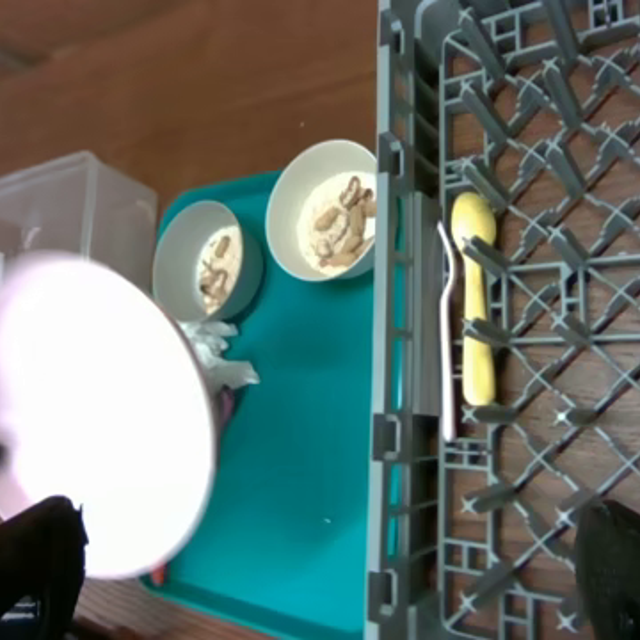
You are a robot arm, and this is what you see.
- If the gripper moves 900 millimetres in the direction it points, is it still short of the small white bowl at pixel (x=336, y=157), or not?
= No
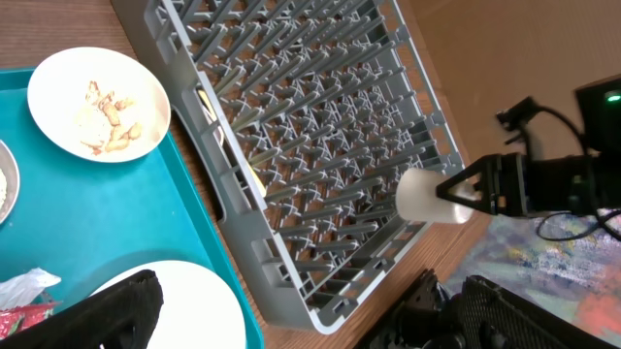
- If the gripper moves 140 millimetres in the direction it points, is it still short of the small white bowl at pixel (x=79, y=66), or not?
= Yes
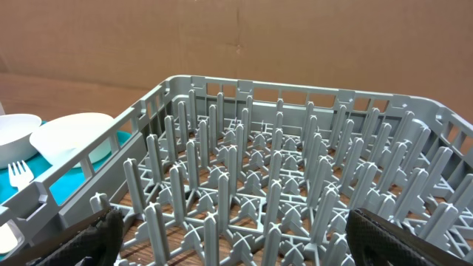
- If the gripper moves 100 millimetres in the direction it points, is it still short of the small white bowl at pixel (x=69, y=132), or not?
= Yes
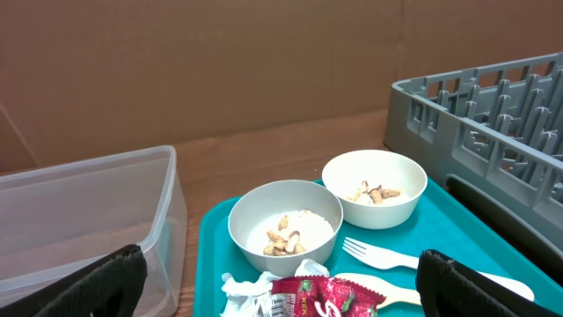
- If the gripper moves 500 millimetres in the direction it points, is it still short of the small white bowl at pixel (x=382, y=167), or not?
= No
